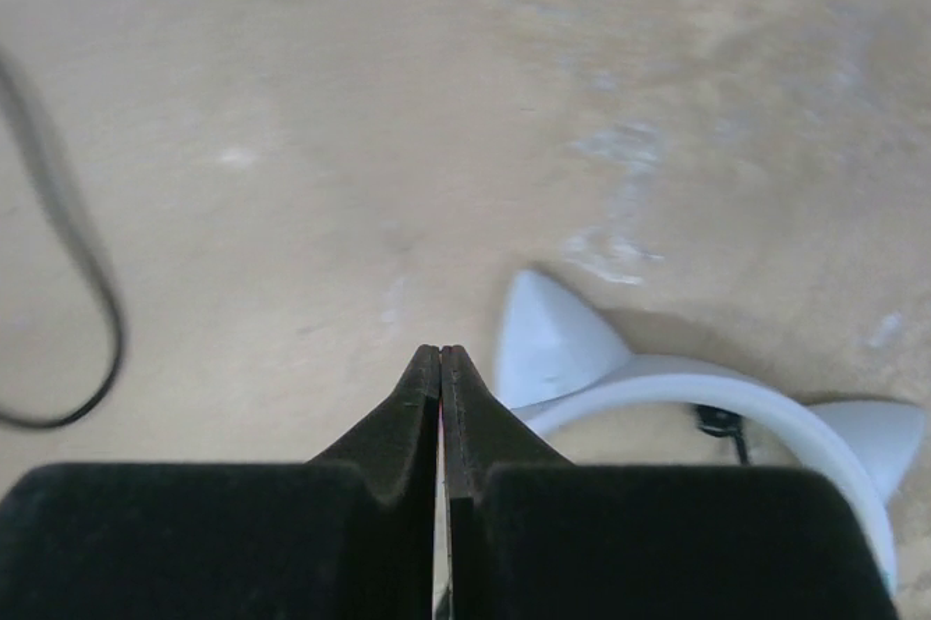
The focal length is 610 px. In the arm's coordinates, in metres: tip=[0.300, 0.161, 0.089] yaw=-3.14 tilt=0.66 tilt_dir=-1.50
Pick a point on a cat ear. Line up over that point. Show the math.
Cat ear: pixel (877, 425)
Where the gripper would land: (454, 285)
Error right in the picture: about 0.164 m
Error up in the picture: about -0.052 m
Picture right, in the arm's axes = (cos(yaw), sin(yaw)) = (cos(-3.14), sin(-3.14)) = (-1.000, -0.002)
Picture up, in the arm's axes = (-sin(yaw), cos(yaw)) = (0.002, -1.000)
Move = error right * picture right + error up * picture up = 0.164 * (-1.000, -0.002) + (-0.052) * (0.002, -1.000) = (-0.164, 0.052) m
Target = tip + move = (0.300, 0.161) + (-0.164, 0.052) = (0.136, 0.213) m
Length of the move = sqrt((-0.164)^2 + 0.052^2) = 0.172 m
Lined up already (within 0.02 m)? 0.172 >= 0.02, so no
